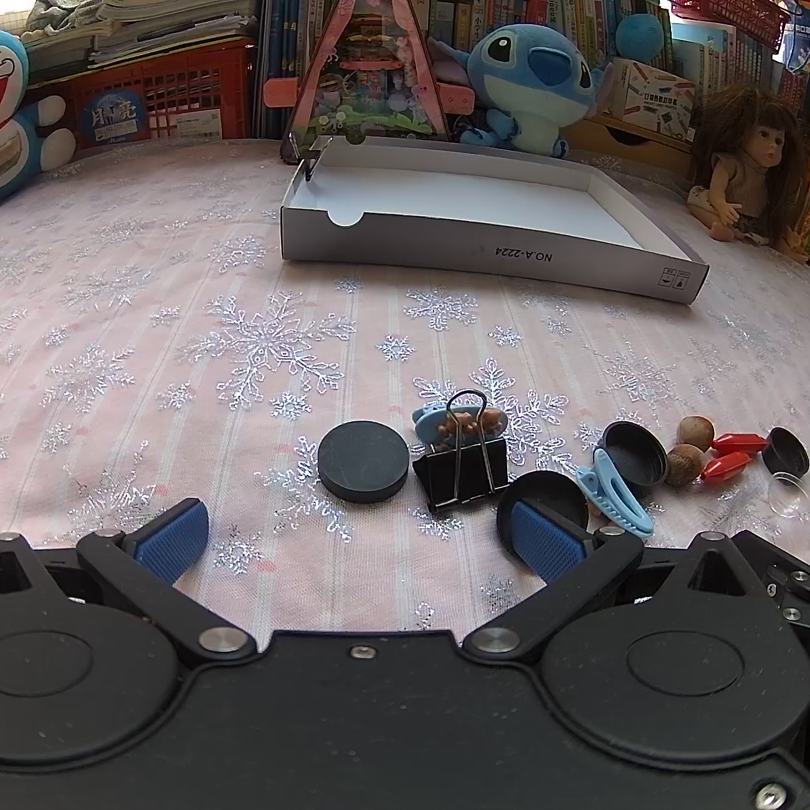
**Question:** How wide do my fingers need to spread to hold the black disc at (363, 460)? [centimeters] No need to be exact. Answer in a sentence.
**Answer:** To grasp the black disc at (363, 460), the gripper must open about 3 cm.

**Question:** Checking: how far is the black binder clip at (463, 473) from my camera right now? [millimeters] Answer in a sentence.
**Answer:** From the viewpoint of this photo, the black binder clip at (463, 473) is 160 mm away.

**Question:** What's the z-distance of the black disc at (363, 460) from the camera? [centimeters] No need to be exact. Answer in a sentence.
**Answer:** The camera sees the black disc at (363, 460) at a depth of 17 cm.

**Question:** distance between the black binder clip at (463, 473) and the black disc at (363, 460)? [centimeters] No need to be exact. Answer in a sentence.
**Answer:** Measured point to point, the black binder clip at (463, 473) and the black disc at (363, 460) are 4 cm apart.

